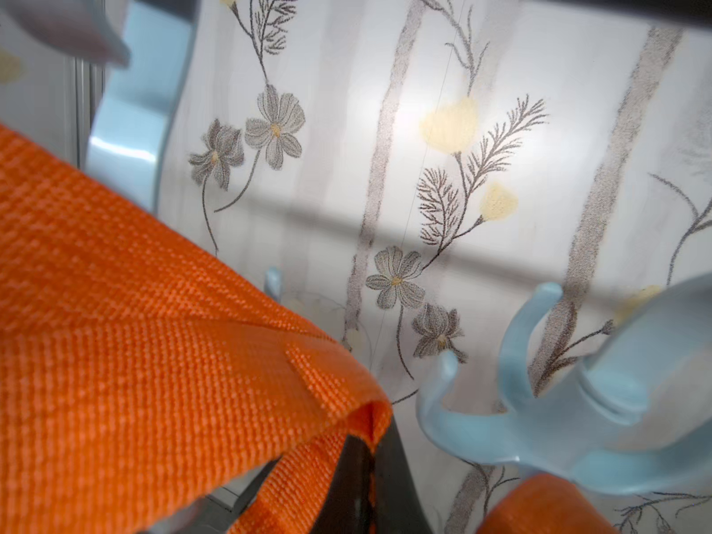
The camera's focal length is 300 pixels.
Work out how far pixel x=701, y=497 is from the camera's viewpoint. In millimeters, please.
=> about 386 millimeters
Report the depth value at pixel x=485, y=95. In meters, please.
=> about 0.382 meters
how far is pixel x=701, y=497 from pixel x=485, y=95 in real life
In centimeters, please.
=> about 57.3 centimeters
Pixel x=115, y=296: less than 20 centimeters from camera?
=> yep
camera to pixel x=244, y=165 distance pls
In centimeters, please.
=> about 51.2 centimeters
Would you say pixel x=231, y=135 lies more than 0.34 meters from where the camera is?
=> yep
